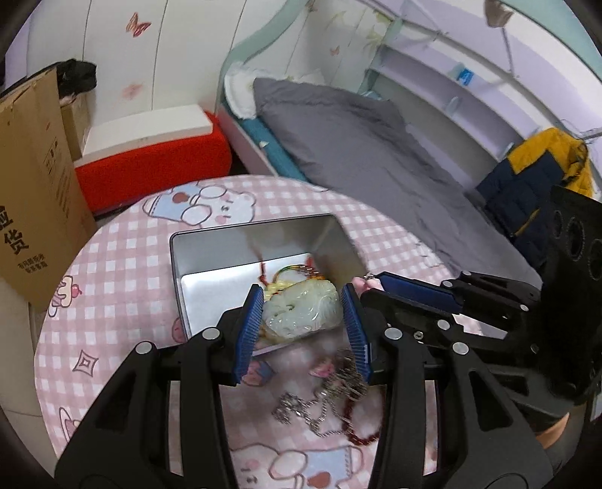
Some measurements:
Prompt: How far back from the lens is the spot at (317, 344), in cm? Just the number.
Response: 19.5

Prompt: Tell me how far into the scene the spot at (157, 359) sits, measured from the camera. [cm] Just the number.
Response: 6.1

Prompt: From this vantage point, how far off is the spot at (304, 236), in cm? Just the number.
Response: 22.0

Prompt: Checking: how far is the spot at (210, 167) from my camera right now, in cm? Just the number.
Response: 105.3

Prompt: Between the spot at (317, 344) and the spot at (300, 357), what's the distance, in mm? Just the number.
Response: 21

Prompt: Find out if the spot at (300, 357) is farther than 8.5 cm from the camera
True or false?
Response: true

